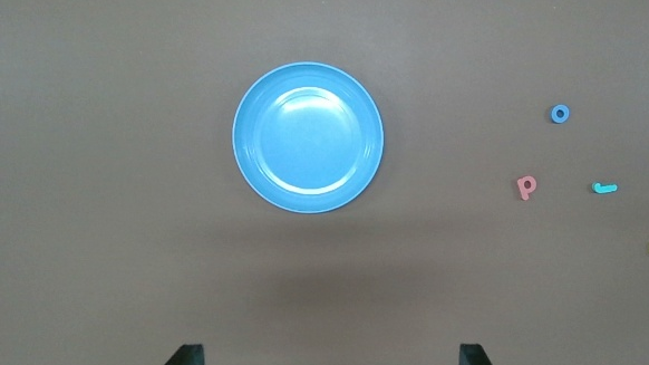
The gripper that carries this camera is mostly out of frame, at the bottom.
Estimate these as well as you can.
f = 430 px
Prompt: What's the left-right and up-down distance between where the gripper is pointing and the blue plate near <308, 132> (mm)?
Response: Needs 61 mm to the left and 103 mm up to point at the blue plate near <308, 132>.

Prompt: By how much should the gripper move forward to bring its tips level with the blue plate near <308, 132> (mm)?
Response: 431 mm ahead.

